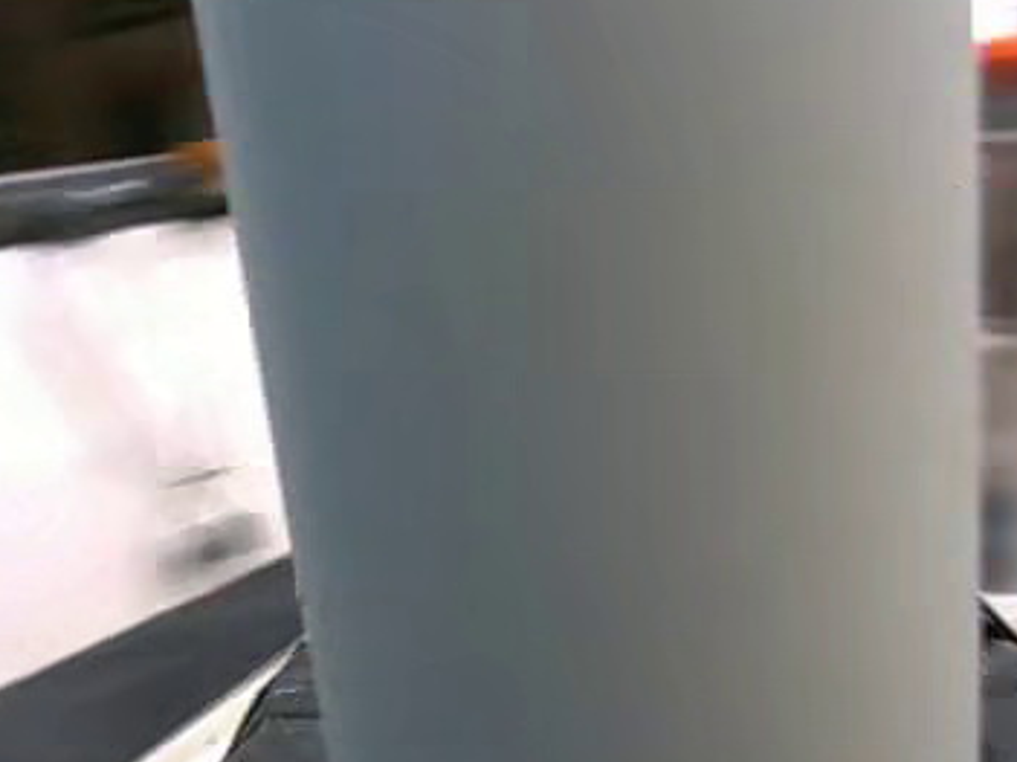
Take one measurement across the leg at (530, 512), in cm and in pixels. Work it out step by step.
Physical size ~ 3.6 cm
Edges: (291, 512), (974, 512)
Apparent size = 974 - 291 = 683 px
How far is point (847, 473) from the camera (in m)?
0.058
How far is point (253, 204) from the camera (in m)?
0.060
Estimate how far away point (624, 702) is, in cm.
5.5
